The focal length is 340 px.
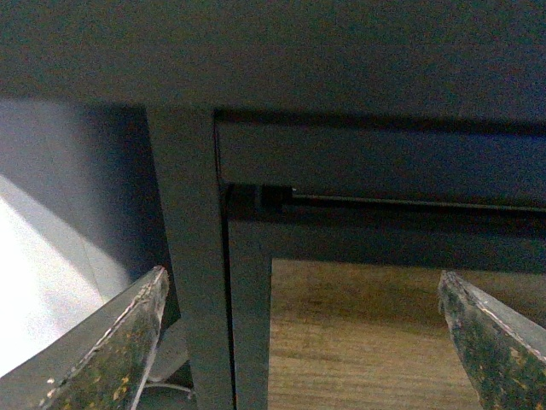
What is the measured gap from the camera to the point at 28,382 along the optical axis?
0.194 ft

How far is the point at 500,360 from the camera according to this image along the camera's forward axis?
0.252 feet

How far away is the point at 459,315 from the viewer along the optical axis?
3.58 inches

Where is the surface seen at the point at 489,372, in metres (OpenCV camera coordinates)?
(0.052, 0.039, 0.080)

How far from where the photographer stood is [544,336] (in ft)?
0.235

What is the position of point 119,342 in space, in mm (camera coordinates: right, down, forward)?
(-34, 29, 74)

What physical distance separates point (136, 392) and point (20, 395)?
0.105 feet

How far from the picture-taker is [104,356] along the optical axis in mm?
69

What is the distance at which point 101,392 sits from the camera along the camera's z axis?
0.228 feet

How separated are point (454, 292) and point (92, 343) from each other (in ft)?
0.296

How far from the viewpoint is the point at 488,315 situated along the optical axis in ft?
0.263

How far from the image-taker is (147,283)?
88mm

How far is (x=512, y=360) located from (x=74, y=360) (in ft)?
0.297
